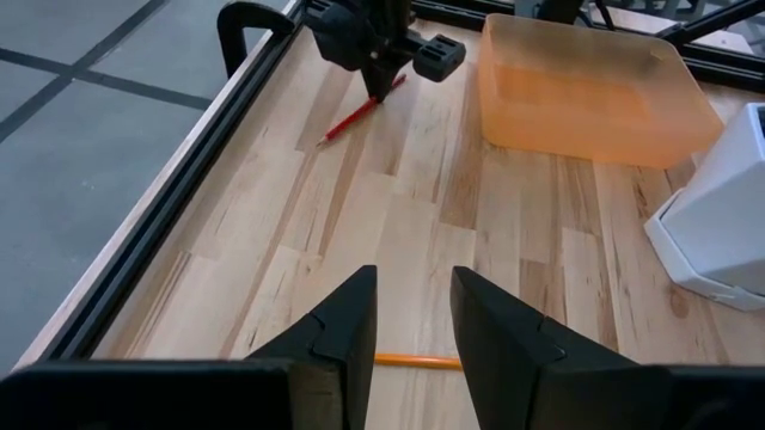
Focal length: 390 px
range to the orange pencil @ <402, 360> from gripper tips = 21.4 centimetres.
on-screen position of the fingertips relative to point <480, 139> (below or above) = Below.
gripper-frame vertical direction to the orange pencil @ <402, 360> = Down.
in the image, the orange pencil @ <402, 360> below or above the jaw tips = Below.
